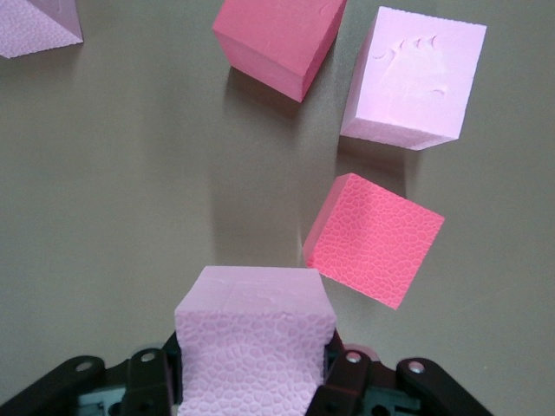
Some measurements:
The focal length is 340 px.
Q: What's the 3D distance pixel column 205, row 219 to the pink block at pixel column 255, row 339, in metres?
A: 0.145m.
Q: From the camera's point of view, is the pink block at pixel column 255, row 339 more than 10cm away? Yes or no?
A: Yes.
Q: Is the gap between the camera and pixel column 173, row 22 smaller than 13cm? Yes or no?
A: No.
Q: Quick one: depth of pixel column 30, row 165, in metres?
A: 0.257m.
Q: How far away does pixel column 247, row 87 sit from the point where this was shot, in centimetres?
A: 24.7cm.
